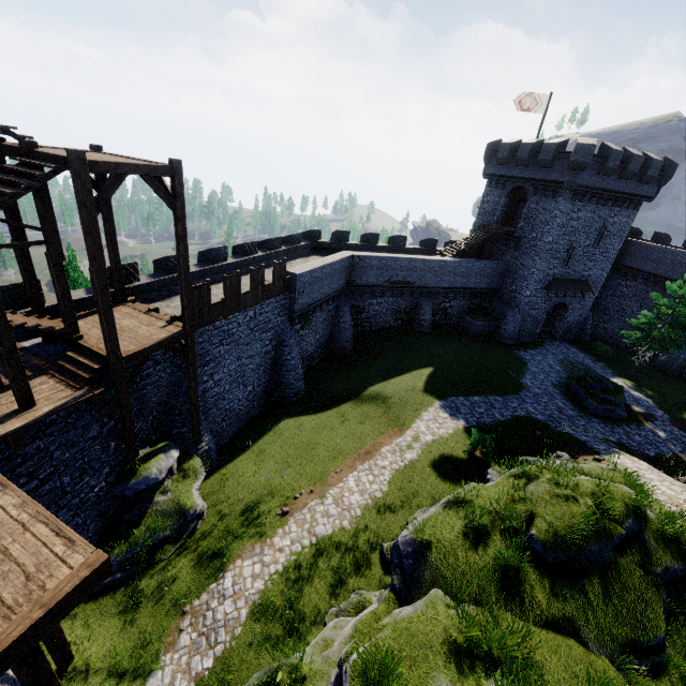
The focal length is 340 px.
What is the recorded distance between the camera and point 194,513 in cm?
1370

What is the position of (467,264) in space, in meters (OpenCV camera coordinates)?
(11.63, -7.34, 31.94)

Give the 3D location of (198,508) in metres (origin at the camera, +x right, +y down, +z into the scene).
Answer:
(-5.87, 6.74, 13.96)

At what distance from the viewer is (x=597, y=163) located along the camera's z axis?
2697cm

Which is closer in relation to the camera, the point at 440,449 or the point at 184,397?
the point at 184,397

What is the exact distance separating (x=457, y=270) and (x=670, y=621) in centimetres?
2723

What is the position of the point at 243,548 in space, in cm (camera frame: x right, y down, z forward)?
(-367, 760, 1270)

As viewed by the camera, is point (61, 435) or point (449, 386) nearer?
point (61, 435)

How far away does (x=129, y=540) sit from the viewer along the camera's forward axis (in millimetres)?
12273

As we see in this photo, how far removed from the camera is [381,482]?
52.4 ft

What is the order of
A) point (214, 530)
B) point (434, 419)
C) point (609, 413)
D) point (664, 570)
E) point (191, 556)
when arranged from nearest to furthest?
point (664, 570), point (191, 556), point (214, 530), point (434, 419), point (609, 413)

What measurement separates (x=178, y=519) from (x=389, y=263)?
23348mm

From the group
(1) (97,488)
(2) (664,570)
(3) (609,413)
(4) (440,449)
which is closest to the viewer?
(2) (664,570)

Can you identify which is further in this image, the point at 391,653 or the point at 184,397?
the point at 184,397

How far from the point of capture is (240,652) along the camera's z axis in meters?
9.92

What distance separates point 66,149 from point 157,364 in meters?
8.16

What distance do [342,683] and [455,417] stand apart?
16.3 metres

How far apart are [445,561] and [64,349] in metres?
13.4

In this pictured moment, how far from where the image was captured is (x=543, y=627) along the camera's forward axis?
753 centimetres

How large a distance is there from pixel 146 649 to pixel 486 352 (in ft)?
94.0

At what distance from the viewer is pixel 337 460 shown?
18.1 meters

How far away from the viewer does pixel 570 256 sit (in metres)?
31.3

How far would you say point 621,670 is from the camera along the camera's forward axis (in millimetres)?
7121
